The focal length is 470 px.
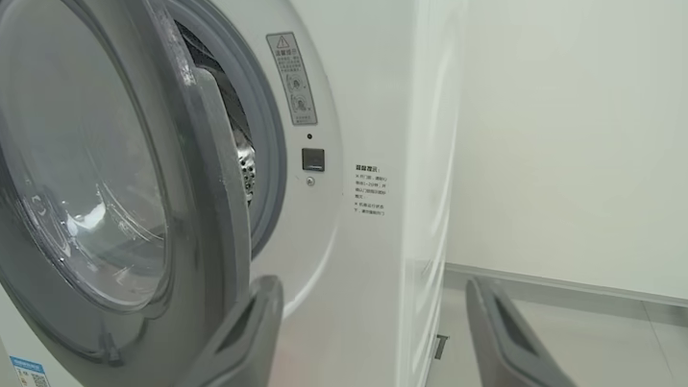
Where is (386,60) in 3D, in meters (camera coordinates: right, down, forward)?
(0.032, -0.099, 0.370)

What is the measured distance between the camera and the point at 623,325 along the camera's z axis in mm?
976

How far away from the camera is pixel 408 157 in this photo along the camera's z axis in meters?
0.39

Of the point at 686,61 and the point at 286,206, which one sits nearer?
the point at 286,206

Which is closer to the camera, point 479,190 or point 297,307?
point 297,307

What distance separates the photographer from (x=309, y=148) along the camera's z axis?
429 millimetres

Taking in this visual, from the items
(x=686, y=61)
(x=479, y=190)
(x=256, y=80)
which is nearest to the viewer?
(x=256, y=80)

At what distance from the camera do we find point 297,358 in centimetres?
49.1

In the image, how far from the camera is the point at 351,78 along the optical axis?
38.3cm

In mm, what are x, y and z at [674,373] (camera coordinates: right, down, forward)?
(613, 332, 826)

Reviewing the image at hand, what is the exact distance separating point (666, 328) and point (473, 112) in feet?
2.04

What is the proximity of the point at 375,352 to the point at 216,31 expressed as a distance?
329 mm

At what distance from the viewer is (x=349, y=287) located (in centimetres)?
44.5

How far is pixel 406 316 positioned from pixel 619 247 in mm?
691

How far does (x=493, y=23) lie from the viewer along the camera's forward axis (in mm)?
880

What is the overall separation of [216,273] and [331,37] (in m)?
0.20

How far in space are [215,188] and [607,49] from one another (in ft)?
2.65

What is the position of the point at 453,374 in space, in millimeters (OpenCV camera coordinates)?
(193, 322, 811)

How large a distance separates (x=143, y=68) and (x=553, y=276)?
96.0 centimetres

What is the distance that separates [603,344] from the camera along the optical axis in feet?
3.00

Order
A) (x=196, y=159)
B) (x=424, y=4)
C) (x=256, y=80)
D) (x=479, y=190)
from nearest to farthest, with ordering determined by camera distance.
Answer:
(x=196, y=159) → (x=424, y=4) → (x=256, y=80) → (x=479, y=190)

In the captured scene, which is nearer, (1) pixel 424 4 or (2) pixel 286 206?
(1) pixel 424 4

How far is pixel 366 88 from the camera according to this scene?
0.38m
